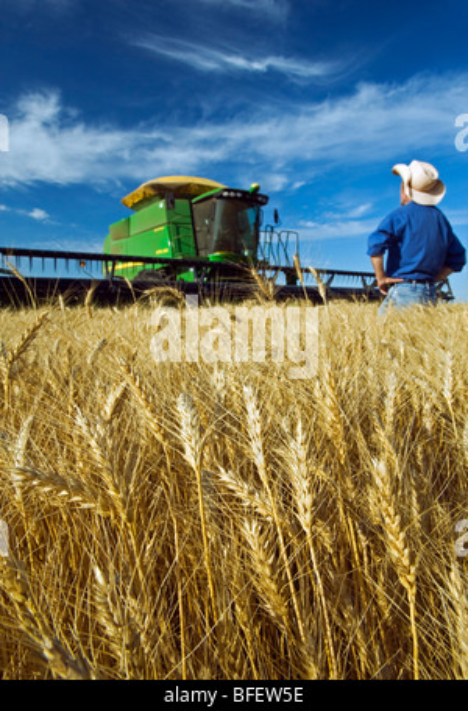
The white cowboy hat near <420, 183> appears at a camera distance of 3215 millimeters.
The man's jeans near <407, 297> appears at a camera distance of 3359 millimeters.
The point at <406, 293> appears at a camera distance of 3356 millimeters.
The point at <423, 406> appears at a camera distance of 1474 millimeters.
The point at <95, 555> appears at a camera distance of 1182 millimeters.
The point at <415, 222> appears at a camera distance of 3215 millimeters.
